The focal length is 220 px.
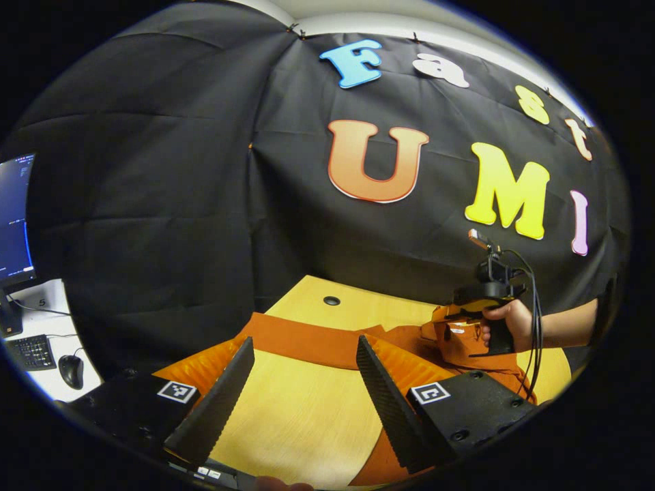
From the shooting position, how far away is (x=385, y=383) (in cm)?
8.4

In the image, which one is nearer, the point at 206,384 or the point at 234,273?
the point at 206,384

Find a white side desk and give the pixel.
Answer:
(65, 327)

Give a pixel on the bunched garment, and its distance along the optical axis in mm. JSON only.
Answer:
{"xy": [462, 344], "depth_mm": 438}

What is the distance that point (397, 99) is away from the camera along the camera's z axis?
1.791ft

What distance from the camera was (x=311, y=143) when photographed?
63.2 cm

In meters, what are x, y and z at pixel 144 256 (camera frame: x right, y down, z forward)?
(-0.553, 0.036, 0.493)

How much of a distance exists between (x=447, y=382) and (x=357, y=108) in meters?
0.781

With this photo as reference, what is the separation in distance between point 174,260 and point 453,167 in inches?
36.46

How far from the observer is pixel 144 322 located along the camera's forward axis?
19.50 inches

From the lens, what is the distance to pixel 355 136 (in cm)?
60.2

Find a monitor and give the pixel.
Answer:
(5, 221)

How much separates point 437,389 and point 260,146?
0.804 meters

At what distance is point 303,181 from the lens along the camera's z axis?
65.4cm

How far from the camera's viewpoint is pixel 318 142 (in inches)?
24.69

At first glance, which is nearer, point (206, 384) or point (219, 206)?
point (206, 384)

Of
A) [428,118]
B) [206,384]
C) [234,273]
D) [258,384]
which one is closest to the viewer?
[206,384]

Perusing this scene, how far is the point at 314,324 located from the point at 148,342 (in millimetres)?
616

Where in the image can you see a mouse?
(71, 370)

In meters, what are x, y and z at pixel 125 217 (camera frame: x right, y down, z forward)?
(-0.585, -0.100, 0.429)

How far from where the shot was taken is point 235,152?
636 millimetres
